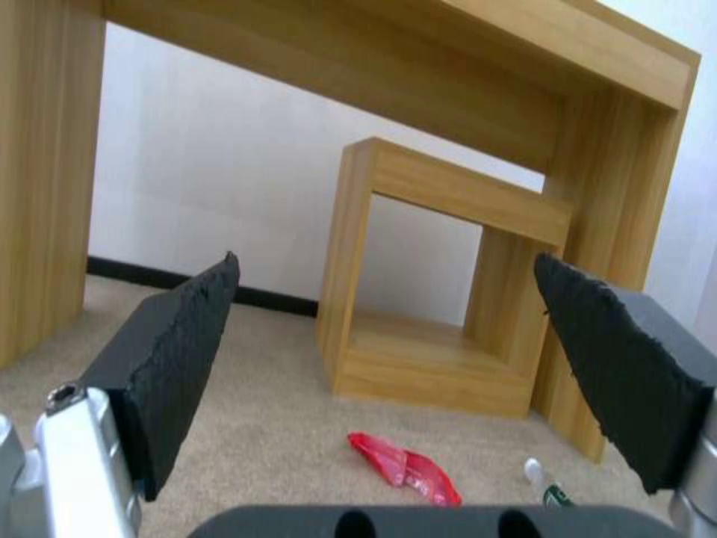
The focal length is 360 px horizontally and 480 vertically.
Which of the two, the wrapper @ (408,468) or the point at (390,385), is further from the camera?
point at (390,385)

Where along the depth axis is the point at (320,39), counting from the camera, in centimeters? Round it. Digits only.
98

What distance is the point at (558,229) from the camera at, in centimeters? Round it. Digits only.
99

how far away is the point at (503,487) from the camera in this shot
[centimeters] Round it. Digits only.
75

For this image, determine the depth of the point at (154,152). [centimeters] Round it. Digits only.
117

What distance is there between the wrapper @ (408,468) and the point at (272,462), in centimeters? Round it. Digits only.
25

